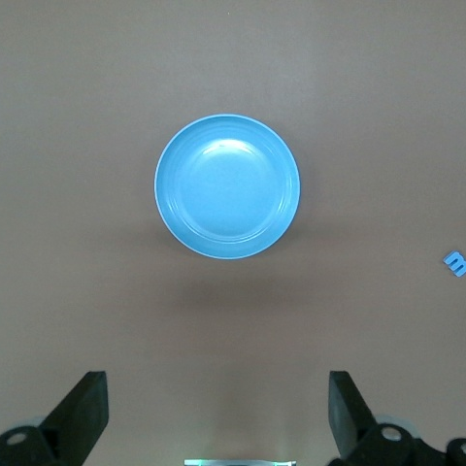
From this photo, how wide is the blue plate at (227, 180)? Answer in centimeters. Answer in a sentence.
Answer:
The physical width of the blue plate at (227, 180) comes out to 19.7 centimeters.
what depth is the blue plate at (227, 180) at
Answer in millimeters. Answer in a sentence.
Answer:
Looking through the camera, the blue plate at (227, 180) is about 529 millimeters away.
